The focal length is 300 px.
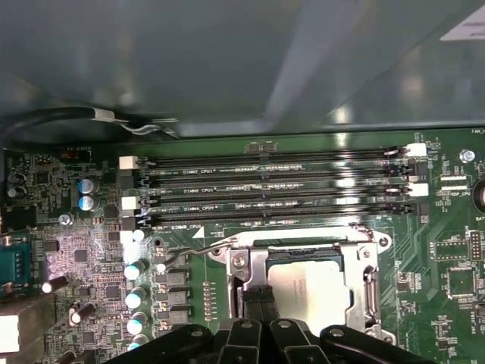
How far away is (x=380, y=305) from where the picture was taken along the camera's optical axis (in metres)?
0.169

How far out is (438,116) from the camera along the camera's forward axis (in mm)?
151

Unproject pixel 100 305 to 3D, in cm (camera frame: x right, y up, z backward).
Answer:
(-7.8, -6.7, -16.5)

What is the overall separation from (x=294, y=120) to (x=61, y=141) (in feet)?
0.384

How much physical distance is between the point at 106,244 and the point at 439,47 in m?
0.168

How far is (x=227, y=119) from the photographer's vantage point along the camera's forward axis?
0.148 m

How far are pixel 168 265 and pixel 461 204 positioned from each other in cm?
17.0

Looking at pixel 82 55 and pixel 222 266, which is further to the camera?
pixel 222 266

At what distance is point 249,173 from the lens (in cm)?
16.7

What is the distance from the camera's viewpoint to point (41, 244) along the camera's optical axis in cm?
16.4

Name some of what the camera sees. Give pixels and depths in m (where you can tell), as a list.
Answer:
- silvery cpu cover (369,283): 0.163 m
- thin wire locking lever (197,251)

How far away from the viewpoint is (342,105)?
124mm

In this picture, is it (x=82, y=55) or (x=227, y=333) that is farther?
(x=227, y=333)

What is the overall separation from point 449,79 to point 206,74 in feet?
0.254

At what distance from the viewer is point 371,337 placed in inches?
4.03

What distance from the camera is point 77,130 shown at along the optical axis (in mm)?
138

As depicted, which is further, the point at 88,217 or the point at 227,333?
the point at 88,217

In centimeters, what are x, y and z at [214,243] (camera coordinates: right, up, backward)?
(-1.4, -3.2, -16.6)
